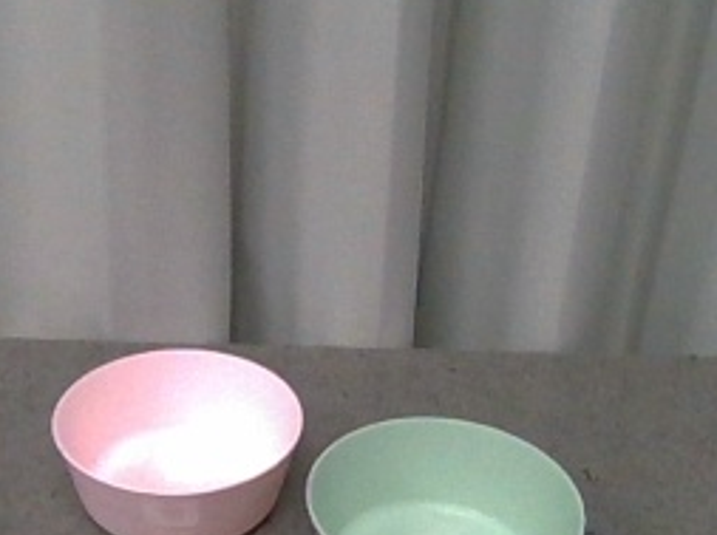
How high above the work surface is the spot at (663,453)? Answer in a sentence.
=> Its height is 0 mm.
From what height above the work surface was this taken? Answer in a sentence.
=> It's 354 mm up.
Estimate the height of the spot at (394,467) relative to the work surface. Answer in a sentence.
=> It's 28 mm up.
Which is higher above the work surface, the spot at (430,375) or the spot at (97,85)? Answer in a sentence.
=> It's the spot at (97,85).
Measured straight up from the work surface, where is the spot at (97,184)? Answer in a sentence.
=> It's 105 mm up.
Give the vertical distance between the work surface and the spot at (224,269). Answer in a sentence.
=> Its height is 41 mm.
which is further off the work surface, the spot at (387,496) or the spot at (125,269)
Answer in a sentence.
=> It's the spot at (125,269).
